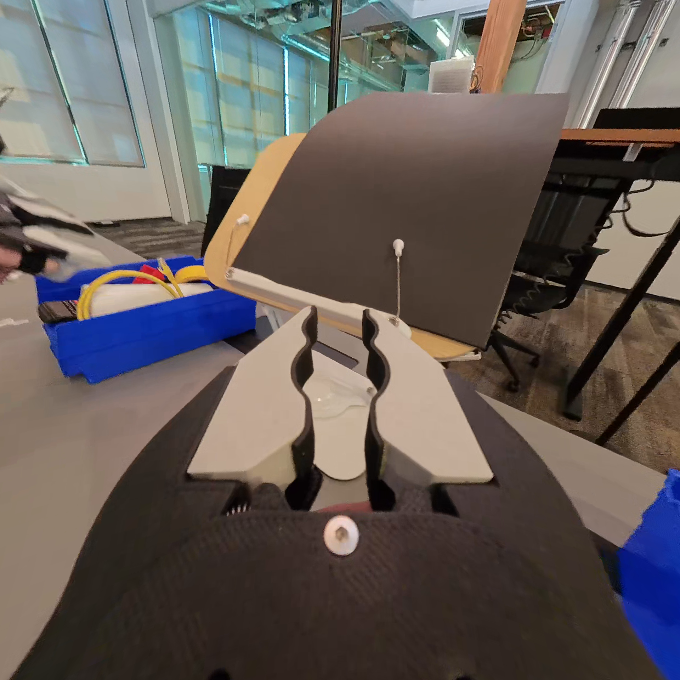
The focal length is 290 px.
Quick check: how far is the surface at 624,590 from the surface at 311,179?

Approx. 19.5 inches.

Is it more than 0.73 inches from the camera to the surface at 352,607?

Yes.

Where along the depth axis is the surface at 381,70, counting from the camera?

Approx. 191.2 inches.

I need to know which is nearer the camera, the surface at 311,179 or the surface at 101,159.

The surface at 311,179.

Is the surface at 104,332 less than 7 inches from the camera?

No.

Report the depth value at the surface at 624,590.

Approx. 9.2 inches.

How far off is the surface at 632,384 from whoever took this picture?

Approx. 70.1 inches.

